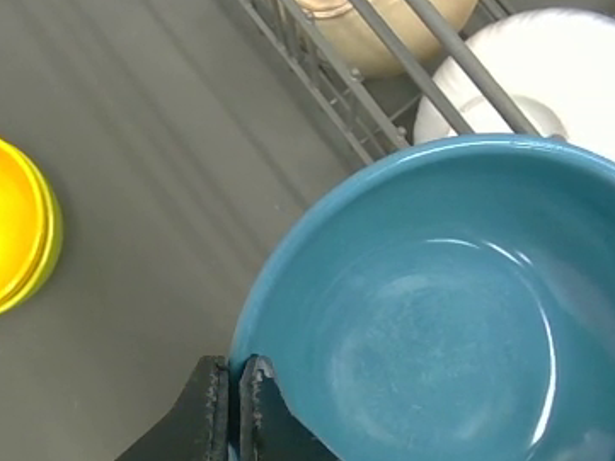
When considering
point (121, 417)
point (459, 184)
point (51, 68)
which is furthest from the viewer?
point (51, 68)

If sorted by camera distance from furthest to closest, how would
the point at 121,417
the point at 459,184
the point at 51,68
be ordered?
1. the point at 51,68
2. the point at 121,417
3. the point at 459,184

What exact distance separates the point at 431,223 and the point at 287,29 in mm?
242

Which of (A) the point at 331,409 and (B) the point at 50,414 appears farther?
(B) the point at 50,414

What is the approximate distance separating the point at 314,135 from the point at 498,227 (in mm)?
260

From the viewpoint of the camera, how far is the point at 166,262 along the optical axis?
424mm

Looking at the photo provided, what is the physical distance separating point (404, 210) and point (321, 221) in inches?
1.43

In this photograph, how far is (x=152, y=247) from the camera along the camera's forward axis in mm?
426

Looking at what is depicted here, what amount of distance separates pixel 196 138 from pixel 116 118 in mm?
57

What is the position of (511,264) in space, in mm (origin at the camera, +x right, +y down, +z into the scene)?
(54, 10, 185)

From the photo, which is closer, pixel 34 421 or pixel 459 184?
pixel 459 184

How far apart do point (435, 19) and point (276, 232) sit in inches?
9.73

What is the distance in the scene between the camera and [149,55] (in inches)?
17.47

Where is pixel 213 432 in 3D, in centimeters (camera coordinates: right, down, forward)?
(-1.4, 3.0, 9.6)

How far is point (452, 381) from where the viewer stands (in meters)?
0.186

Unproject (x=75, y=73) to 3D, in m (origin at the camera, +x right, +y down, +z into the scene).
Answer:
(-0.157, -0.106, 0.446)

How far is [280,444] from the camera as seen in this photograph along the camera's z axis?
92 millimetres

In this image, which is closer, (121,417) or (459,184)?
(459,184)

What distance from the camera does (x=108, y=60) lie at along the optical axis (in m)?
0.445

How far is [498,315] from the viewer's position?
0.187 m

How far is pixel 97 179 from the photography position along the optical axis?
43.5cm

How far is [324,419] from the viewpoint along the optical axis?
0.585 ft

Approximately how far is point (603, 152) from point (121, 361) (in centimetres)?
29.6
